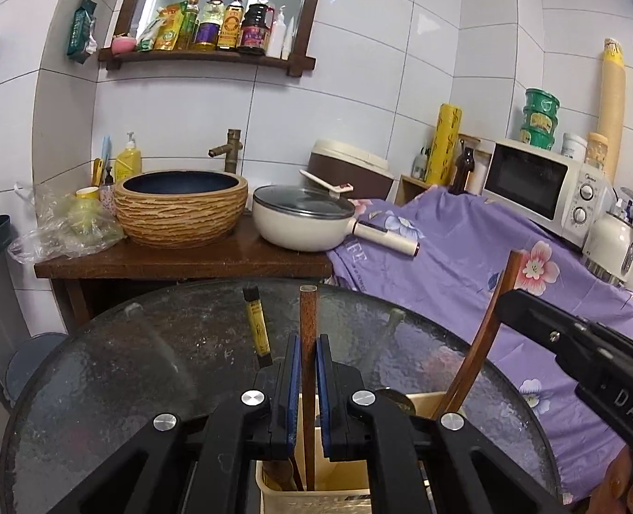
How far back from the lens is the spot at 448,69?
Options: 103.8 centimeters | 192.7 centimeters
103.8 centimeters
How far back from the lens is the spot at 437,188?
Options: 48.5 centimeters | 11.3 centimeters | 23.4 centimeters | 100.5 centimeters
100.5 centimeters
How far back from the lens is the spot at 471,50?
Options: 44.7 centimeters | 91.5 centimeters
91.5 centimeters
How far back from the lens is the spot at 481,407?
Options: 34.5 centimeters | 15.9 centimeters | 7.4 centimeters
34.5 centimeters
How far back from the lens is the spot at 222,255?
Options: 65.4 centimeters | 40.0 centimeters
65.4 centimeters
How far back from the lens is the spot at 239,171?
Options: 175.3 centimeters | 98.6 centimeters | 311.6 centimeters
98.6 centimeters
